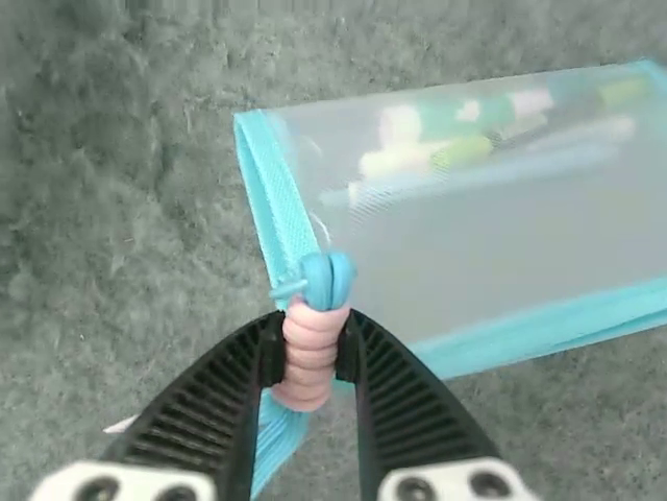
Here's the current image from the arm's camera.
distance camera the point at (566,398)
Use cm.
Close to 26.1 cm.

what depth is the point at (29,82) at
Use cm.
Roughly 22.3 cm from the viewpoint.

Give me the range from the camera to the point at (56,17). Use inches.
The depth is 8.8 in.

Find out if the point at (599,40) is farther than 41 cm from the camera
no

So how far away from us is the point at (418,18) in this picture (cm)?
24.2 cm, roughly.

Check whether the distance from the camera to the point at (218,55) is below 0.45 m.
yes

